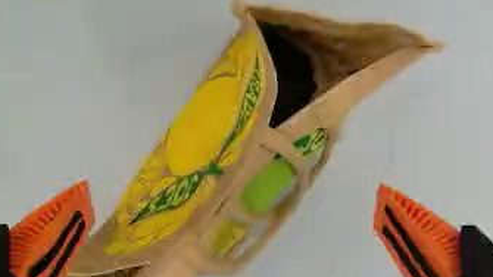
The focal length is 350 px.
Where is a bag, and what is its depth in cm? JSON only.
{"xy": [236, 162], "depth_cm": 36.9}
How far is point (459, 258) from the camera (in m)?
0.124
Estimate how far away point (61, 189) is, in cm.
64.7
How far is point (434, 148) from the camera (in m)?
0.652
